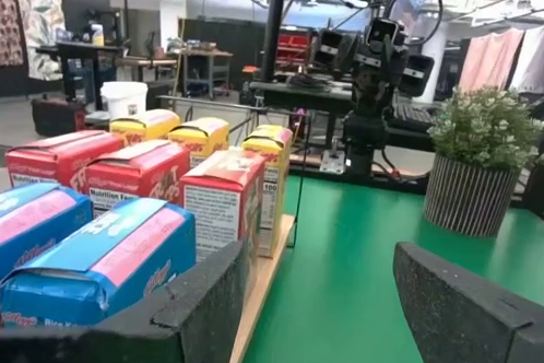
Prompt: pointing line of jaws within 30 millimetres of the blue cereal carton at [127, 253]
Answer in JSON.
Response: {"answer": false}

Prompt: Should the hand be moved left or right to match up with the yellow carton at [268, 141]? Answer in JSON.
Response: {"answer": "left"}

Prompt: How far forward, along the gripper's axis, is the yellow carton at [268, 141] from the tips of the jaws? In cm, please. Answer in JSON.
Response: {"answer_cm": 23.0}

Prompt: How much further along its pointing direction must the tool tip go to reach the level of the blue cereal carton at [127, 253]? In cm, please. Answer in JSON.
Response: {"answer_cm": 1.9}

